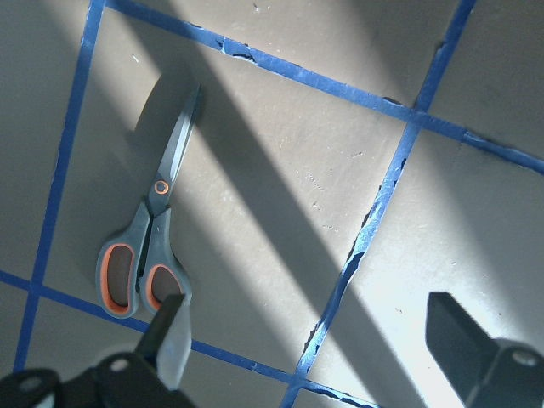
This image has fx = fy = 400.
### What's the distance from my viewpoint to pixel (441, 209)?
298 millimetres

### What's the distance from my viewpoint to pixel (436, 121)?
282 millimetres

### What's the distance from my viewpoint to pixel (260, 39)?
274 millimetres

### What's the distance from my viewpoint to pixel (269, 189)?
299 millimetres

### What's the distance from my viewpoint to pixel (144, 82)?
284 millimetres

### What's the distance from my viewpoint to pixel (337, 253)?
309 millimetres

